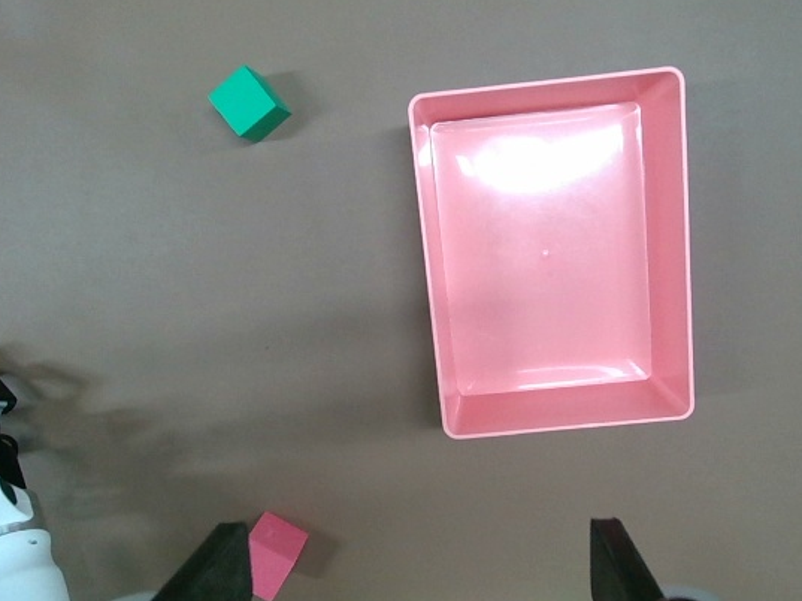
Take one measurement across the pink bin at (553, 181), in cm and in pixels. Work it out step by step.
Real size ≈ 32.8 cm
Opposite edges: (544, 80), (581, 427)
Size in the image = √((581 - 544)² + (427 - 80)²) = 349 px
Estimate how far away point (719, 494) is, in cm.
67.2
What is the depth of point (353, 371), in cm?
65.9
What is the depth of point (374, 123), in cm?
60.6
